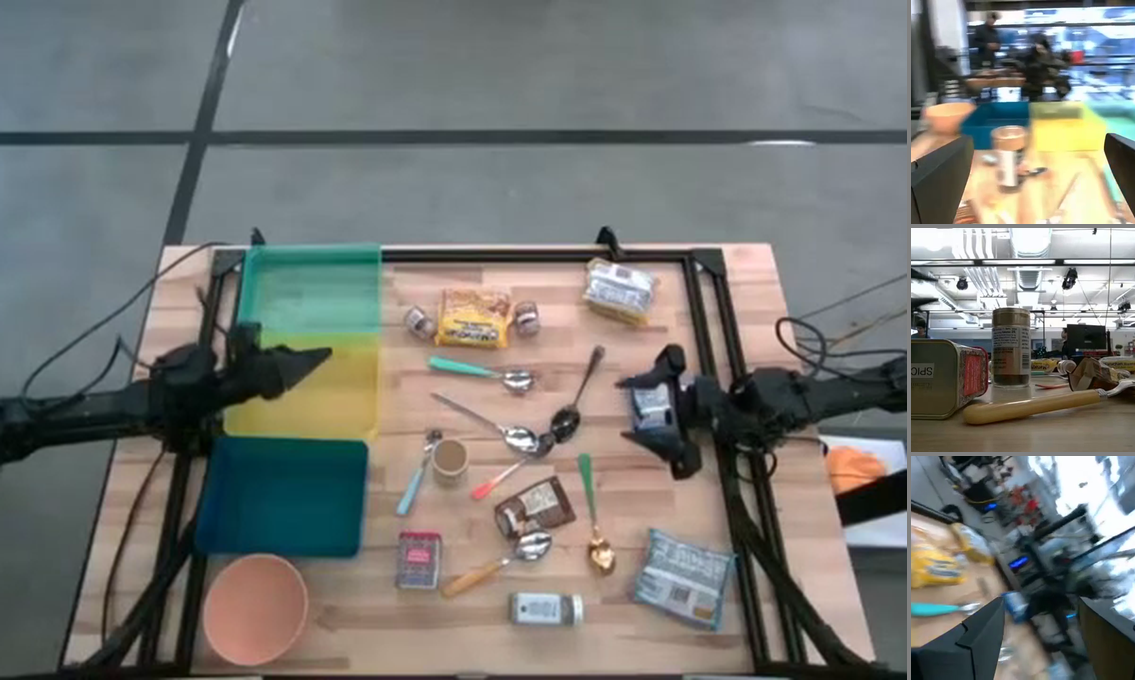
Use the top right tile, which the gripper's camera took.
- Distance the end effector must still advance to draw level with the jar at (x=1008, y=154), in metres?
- about 0.200 m
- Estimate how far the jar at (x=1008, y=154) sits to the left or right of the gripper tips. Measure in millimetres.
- left by 40 mm
